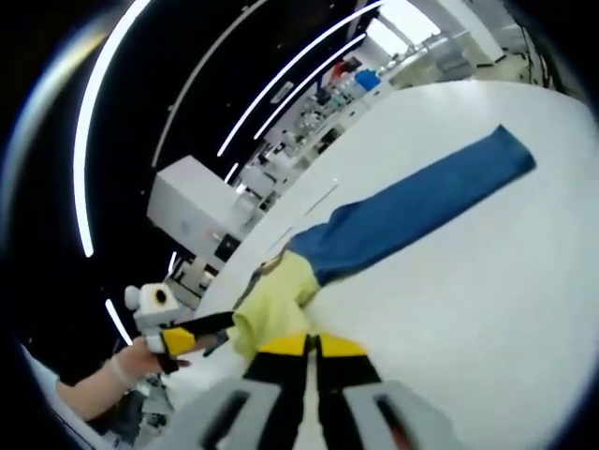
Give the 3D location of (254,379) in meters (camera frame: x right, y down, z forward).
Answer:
(-0.022, 0.057, 0.064)

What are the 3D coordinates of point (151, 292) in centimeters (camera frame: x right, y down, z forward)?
(-24.2, 7.9, 22.3)

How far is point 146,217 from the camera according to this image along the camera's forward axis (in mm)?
2951

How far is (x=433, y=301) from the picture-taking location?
0.378 feet

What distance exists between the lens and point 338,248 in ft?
0.89

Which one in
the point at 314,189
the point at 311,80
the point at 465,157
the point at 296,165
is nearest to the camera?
the point at 465,157

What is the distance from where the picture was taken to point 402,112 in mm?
409

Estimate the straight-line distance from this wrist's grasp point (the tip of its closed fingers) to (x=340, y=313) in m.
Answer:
0.07

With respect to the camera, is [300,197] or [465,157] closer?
[465,157]

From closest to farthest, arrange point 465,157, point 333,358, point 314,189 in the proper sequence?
point 333,358 → point 465,157 → point 314,189

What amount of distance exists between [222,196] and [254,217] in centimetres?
69.3

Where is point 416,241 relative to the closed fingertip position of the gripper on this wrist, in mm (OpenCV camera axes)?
(93, -54, 42)

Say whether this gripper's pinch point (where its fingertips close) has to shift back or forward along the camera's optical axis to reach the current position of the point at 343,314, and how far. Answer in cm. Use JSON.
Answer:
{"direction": "forward", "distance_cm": 5.9}

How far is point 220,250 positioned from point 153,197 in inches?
63.83

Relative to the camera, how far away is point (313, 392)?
0.476 feet

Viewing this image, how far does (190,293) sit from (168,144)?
4571 millimetres

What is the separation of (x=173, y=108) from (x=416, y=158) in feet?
9.51

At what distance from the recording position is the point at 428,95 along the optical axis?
33.7cm

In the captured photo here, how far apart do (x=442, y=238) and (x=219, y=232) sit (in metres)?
3.07

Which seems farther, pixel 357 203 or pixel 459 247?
pixel 357 203

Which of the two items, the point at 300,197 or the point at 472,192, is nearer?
the point at 472,192

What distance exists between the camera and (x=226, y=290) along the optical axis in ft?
2.58

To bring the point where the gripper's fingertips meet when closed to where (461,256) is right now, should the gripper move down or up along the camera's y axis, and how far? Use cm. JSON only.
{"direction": "up", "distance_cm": 4.3}

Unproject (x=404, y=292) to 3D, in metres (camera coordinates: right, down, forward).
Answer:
(0.078, 0.043, 0.143)

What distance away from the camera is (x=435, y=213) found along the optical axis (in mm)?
166

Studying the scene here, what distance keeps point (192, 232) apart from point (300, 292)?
3.27 metres

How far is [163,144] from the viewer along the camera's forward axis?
2100mm
